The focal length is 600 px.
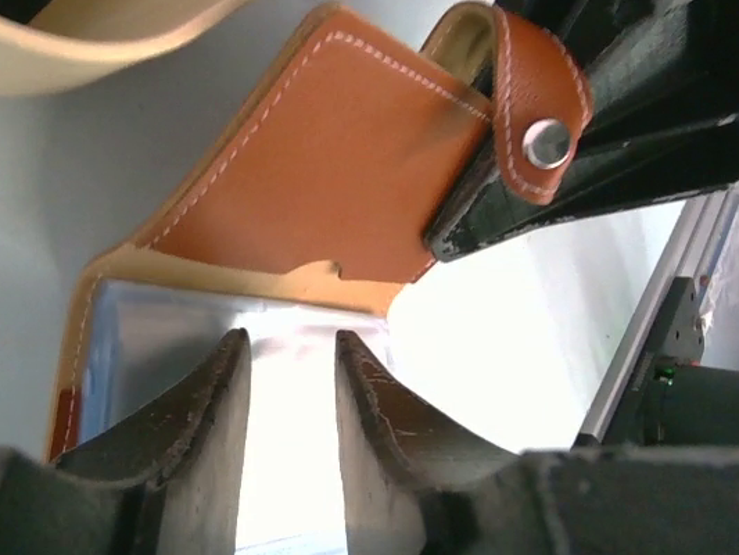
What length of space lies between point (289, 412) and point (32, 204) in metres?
0.087

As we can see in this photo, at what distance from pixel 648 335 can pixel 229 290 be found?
33.2cm

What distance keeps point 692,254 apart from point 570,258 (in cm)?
20.8

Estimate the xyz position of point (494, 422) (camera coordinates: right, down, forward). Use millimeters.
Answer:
(52, 61, 261)

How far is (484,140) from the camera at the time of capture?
14.3cm

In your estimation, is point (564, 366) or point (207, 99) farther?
point (564, 366)

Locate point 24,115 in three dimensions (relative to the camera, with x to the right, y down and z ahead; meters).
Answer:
(-0.070, -0.033, 0.112)

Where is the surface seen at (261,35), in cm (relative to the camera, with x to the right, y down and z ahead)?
(-2.9, -6.6, 15.8)

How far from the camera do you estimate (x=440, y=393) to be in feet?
0.755

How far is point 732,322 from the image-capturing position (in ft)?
1.838

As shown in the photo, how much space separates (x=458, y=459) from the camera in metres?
0.075

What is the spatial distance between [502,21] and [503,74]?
0.41 inches

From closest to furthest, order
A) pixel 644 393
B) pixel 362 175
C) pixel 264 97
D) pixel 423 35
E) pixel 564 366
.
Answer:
pixel 264 97, pixel 362 175, pixel 423 35, pixel 564 366, pixel 644 393

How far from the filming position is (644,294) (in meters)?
0.408

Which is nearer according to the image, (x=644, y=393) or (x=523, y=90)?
(x=523, y=90)

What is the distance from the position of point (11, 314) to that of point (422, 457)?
8.8cm

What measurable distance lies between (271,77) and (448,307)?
0.142 metres

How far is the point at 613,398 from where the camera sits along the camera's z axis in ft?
1.178

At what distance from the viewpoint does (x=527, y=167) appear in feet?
0.404

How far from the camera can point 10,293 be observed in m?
0.111

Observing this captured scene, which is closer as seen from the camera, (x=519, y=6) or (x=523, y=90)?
(x=523, y=90)

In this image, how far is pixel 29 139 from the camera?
11.3cm

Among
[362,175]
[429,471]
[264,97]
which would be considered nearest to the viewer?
[429,471]
